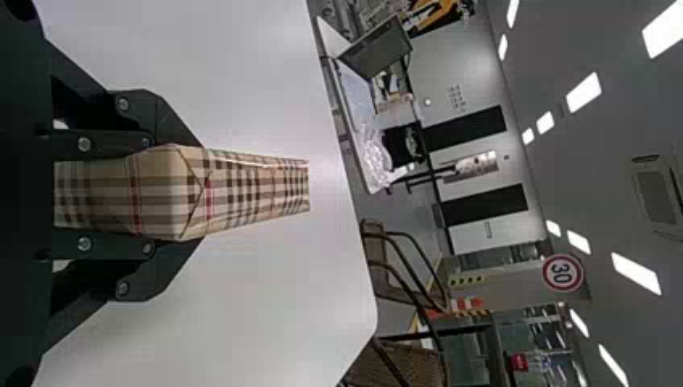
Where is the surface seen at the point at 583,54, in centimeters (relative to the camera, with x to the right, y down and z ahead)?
(295.0, -171.7, 431.7)

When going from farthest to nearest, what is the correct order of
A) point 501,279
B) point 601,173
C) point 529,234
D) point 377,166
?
point 529,234 > point 501,279 > point 601,173 > point 377,166

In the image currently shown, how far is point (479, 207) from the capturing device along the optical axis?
31.065ft

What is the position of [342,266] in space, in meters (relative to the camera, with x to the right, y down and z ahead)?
(-0.007, 0.109, 0.510)

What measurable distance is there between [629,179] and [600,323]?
11.905ft

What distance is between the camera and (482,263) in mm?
9575

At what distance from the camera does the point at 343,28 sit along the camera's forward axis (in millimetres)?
4234

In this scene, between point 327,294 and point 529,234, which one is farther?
point 529,234

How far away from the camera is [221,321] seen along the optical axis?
281 mm

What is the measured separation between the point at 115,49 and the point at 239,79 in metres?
0.147

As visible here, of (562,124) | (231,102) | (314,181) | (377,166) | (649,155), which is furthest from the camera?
(562,124)

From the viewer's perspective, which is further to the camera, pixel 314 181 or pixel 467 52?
pixel 467 52

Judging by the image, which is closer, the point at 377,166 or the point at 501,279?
the point at 377,166

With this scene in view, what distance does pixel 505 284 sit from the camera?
7.247 metres

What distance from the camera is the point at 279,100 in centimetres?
45.9

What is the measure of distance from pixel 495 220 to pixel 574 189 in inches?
140.05

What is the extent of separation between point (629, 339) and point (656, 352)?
0.833 meters

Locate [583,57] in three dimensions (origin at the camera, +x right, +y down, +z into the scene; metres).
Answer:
(2.962, -1.684, 4.334)

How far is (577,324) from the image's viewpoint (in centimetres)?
808.7

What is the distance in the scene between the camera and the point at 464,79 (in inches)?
366.00

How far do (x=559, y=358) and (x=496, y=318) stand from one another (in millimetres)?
1813

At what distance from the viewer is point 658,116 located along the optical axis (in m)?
3.119

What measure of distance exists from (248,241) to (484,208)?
9862 mm
